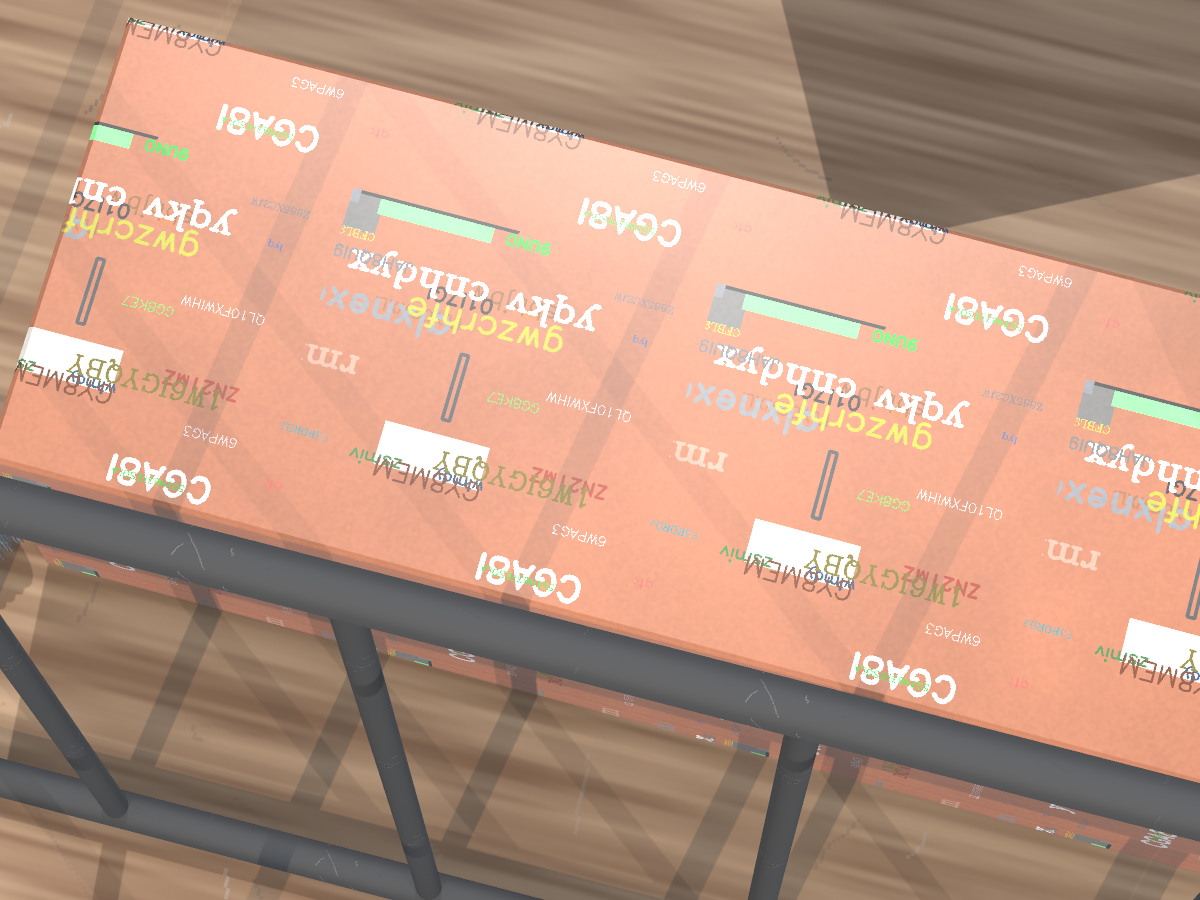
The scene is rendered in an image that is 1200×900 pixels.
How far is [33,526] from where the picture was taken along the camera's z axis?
0.426 m

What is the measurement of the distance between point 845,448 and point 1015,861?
0.290ft

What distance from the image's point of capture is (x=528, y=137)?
59.7cm

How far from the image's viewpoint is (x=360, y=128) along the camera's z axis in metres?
0.597

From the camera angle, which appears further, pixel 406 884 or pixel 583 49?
pixel 583 49

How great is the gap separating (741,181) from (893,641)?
0.235ft

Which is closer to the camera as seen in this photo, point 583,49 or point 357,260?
point 357,260

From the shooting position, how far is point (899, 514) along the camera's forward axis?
1.911 ft

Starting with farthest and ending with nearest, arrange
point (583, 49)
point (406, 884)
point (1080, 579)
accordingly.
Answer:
point (583, 49) → point (406, 884) → point (1080, 579)

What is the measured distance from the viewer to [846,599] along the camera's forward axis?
0.579 metres

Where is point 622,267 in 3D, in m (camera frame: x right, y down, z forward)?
(0.003, -0.027, 0.592)

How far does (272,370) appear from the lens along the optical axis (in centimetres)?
58.8

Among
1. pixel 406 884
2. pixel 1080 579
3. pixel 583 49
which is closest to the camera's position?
pixel 1080 579

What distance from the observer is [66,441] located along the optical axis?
58.6cm

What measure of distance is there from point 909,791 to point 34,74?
0.186 meters

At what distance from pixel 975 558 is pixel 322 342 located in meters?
0.099

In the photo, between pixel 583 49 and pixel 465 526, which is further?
pixel 583 49

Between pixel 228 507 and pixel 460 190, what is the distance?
0.058 metres

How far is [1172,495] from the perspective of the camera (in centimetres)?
58.3

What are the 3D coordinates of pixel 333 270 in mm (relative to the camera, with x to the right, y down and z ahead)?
(-39, -26, 592)

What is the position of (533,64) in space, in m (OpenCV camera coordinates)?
(-0.011, -0.064, 0.671)

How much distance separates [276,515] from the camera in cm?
58.3

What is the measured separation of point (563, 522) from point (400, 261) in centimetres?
4.6
